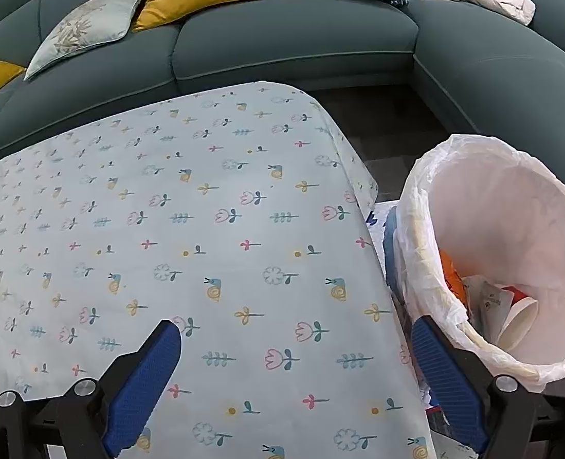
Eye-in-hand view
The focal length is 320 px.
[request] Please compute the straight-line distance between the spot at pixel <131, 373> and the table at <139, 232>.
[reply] Approximately 232 millimeters.
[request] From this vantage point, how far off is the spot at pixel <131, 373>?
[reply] That's 77 millimeters.
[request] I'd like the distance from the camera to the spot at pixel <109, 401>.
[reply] Depth: 66 millimeters.
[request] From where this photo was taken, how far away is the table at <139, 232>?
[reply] Around 286 millimeters.
